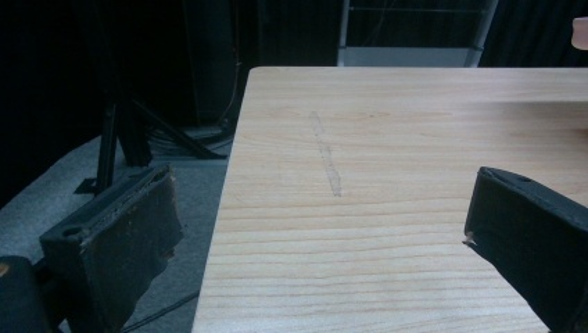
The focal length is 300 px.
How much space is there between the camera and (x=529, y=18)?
1.46 m

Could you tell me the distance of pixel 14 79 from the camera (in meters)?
1.07

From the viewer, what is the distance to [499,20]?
57.03 inches

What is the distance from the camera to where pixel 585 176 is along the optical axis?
0.874ft

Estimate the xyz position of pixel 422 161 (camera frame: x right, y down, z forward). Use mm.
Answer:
(122, -5, 287)

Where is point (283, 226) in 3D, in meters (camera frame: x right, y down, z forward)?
(-0.008, 0.045, 0.224)

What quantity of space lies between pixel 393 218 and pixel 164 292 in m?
0.91

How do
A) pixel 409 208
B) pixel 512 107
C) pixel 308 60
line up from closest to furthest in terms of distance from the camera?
pixel 409 208 → pixel 512 107 → pixel 308 60

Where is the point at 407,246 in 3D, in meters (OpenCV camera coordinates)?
(0.079, 0.056, 0.210)

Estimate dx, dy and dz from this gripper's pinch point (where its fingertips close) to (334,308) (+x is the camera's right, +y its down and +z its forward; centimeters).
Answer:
(1.4, 7.5, 6.2)

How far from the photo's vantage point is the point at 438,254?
0.670ft

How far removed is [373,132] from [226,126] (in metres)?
1.36

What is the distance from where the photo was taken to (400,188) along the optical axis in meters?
0.26

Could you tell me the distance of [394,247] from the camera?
0.687 ft

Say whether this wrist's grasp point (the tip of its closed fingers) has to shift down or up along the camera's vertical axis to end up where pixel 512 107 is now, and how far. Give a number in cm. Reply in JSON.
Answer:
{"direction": "up", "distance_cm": 8.3}

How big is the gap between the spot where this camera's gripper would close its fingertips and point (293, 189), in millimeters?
144

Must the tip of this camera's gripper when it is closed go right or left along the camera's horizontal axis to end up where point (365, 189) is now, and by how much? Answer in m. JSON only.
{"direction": "right", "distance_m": 0.051}

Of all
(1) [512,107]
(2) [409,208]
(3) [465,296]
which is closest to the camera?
(3) [465,296]

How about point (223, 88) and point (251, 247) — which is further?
point (223, 88)

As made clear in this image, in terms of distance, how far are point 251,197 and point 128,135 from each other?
992mm

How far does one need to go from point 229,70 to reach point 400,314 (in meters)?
1.45

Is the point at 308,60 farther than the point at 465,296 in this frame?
Yes

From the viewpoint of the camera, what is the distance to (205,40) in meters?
1.37

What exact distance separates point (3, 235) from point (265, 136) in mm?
1221

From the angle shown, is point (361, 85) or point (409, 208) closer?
point (409, 208)

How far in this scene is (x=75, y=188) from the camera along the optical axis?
1.23 metres

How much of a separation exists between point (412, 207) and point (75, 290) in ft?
0.74
